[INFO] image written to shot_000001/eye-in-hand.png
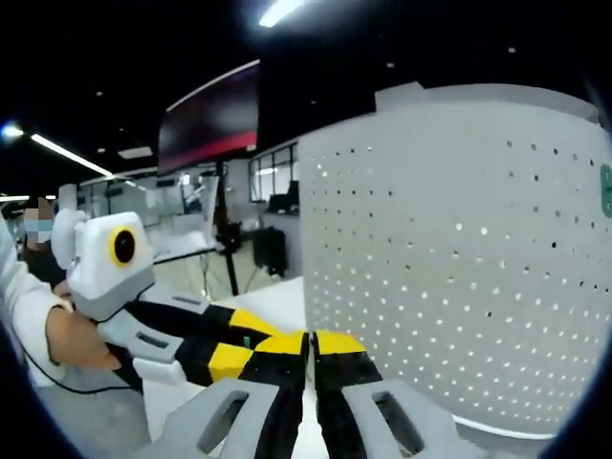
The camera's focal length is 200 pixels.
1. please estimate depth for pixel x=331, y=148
Maybe 256 mm.
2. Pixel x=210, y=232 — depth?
That's 721 mm.
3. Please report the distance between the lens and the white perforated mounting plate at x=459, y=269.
I'd estimate 152 mm.
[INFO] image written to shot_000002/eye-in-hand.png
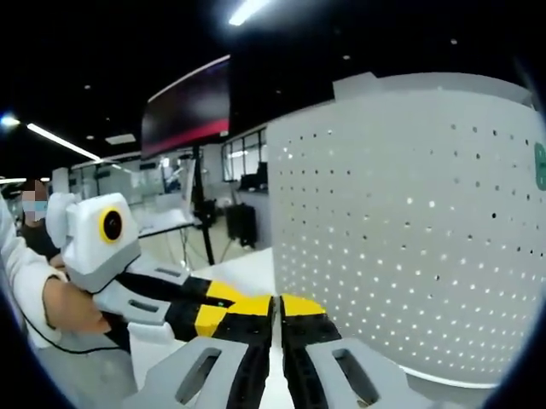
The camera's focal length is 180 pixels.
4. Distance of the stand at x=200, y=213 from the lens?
It's roughly 818 mm from the lens.
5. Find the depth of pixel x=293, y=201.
It's 292 mm away.
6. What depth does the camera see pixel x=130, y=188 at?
Roughly 3608 mm.
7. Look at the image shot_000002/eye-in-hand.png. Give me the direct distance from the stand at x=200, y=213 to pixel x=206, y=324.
796 mm
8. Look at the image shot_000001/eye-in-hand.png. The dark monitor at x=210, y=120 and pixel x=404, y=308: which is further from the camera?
The dark monitor at x=210, y=120 is further.
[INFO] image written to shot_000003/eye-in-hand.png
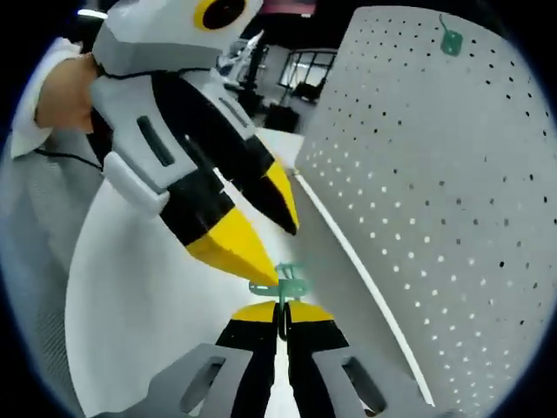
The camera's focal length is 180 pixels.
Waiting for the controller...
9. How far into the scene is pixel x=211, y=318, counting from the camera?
Roughly 132 mm from the viewpoint.
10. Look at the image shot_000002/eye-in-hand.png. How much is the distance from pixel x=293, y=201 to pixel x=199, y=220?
About 609 mm, straight-line.
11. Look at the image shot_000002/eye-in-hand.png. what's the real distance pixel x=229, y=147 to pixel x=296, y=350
Somewhere around 6107 mm.
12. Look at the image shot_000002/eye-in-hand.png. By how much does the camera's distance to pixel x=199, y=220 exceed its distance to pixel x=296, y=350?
714 mm more distance.
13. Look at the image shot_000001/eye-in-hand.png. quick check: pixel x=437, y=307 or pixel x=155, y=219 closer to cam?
pixel x=437, y=307
